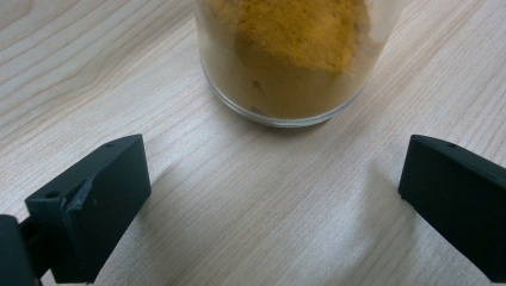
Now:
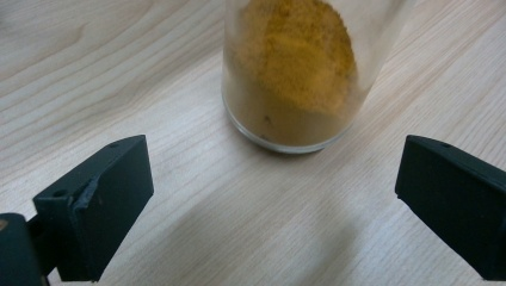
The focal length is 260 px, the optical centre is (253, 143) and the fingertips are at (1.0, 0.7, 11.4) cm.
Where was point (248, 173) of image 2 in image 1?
[240, 155]
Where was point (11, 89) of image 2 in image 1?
out of view
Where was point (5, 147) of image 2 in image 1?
out of view
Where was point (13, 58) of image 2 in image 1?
out of view
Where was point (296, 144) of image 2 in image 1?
[296, 116]
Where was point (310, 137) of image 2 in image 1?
[314, 105]
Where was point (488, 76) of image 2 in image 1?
out of view
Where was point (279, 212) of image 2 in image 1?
[281, 200]
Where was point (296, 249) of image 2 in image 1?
[303, 244]
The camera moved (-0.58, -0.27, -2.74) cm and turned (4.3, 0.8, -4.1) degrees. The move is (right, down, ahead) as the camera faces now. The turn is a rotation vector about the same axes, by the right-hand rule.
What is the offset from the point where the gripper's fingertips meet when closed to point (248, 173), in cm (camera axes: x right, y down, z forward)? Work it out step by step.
Match in image 1: (240, 155)
Lens distortion: small
With the camera's turn undone = (240, 155) rotated by (-4.3, -0.8, 4.1) degrees = (235, 174)
Parallax in x = 235 − 248 = -13 px
Pixels from centre = 235 − 253 = -18 px
Depth = (focal length × move right − pixels from centre × move ahead) ÷ parallax = (260 × (-0.58) − (-18) × (-2.74)) ÷ (-13) = (-150.8 − 49.32) ÷ (-13) = -200.12 ÷ (-13) = 15.4 cm
Right of the camera = (x − centre x) × depth ÷ focal length = (248 − 253) × 15.4 ÷ 260 = -0.3 cm
Down from the camera = (y − centre y) × depth ÷ focal length = (173 − 143) × 15.4 ÷ 260 = 1.8 cm
From the fingertips = (right, down, depth) − fingertips = (-0.3, 1.8, 15.4) − (1.0, 0.7, 11.4) = (-1.3, 1.1, 4.0) cm
If I closed now, would that point be between the fingertips? no
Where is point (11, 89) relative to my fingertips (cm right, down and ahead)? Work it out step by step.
Match in image 1: out of view, so can't triangulate
Depth ≈ 17.2 cm
Right of the camera ≈ -16.2 cm
Down from the camera ≈ -3.6 cm
From the fingertips = (right, down, depth) − fingertips = (-16.2, -3.6, 17.2) − (1.0, 0.7, 11.4) = (-17.2, -4.3, 5.8) cm
If I closed now, would that point be between the fingertips? no
